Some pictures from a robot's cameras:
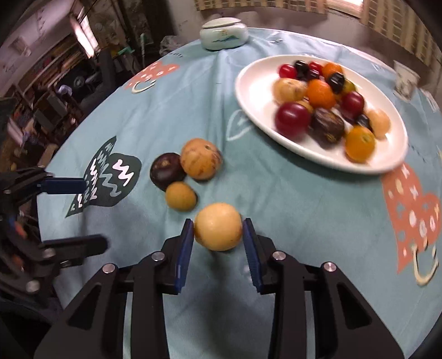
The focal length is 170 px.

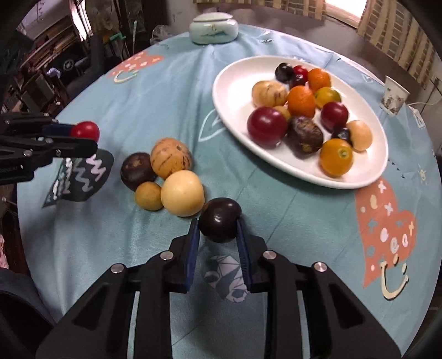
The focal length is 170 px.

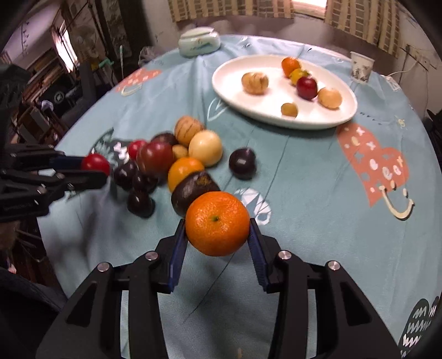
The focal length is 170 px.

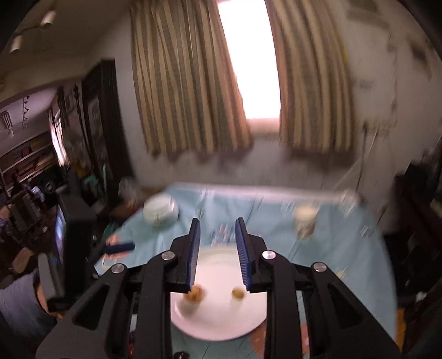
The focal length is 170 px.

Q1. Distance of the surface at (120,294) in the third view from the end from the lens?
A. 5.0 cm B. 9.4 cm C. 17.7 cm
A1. A

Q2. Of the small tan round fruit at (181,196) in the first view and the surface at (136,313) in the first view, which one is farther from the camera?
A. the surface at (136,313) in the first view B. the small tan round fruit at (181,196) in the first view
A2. B

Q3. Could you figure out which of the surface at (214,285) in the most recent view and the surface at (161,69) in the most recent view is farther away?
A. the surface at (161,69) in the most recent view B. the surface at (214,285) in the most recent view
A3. A

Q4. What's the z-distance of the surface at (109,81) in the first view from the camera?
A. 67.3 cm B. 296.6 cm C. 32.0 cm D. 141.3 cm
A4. D

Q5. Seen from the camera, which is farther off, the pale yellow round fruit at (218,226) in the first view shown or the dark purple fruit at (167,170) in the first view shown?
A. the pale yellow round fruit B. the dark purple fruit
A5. B

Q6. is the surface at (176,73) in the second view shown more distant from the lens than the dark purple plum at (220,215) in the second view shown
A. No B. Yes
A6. B

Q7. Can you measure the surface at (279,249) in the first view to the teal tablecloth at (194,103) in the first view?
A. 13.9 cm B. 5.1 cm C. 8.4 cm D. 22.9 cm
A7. D

